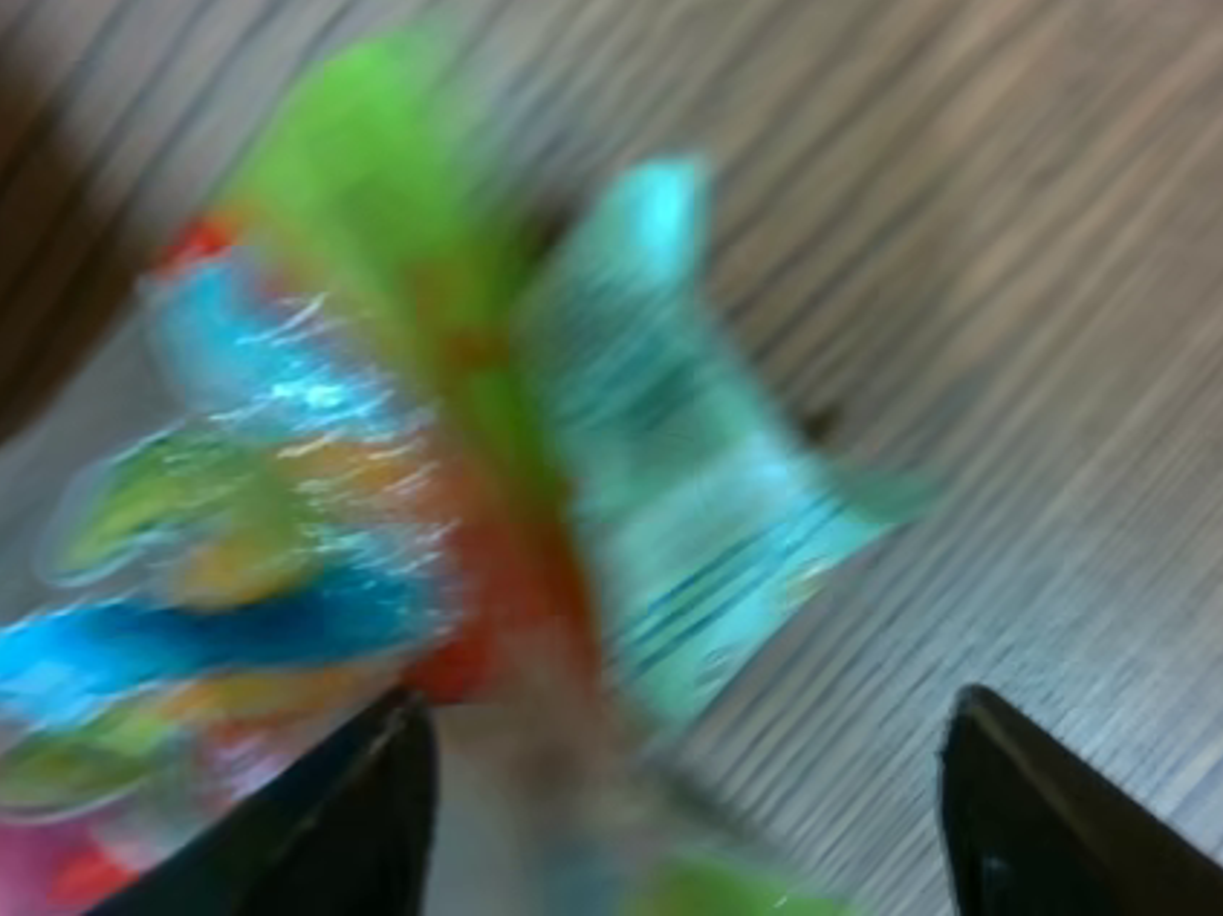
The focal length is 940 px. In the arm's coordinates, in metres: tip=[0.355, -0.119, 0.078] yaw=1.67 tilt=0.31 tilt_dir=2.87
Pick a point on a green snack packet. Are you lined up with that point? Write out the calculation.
Green snack packet: pixel (715, 521)
Going straight down, the gripper lands at: (638, 520)
Offset right in the image: about 0.014 m
Offset up in the image: about 0.001 m
Image right, in the arm's axes = (cos(yaw), sin(yaw)) = (cos(1.67), sin(1.67)) = (-0.099, 0.995)
Image up, in the arm's axes = (-sin(yaw), cos(yaw)) = (-0.995, -0.099)
Move = offset right * image right + offset up * image up = 0.014 * (-0.099, 0.995) + 0.001 * (-0.995, -0.099) = (-0.002, 0.014) m
Target = tip + move = (0.355, -0.119) + (-0.002, 0.014) = (0.353, -0.105) m
Distance to move = sqrt((-0.002)^2 + 0.014^2) = 0.014 m
Lined up (within 0.02 m)? 0.014 < 0.02, so yes
